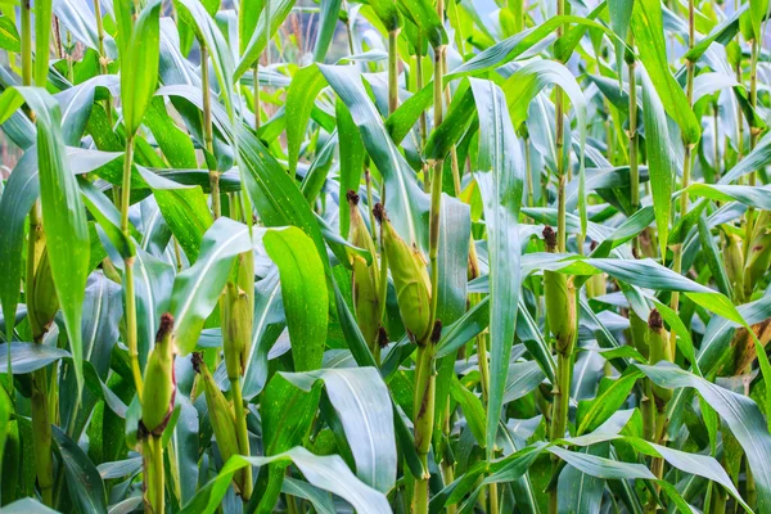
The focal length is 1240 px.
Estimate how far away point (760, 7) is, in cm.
221.2
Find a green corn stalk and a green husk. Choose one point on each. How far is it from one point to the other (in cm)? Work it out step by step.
Green corn stalk: at (40, 312), depth ≈ 178.9 cm
Green husk: at (364, 278), depth ≈ 184.6 cm
Difference in the image plane ≈ 47.0 cm
Depth difference = 184.6 - 178.9 = 5.7 cm
Straight-line distance = sqrt(difference in the image plane^2 + depth difference^2) = sqrt(47.0^2 + 5.7^2) = 47.3 cm
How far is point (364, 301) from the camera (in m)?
1.860
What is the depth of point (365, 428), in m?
1.608
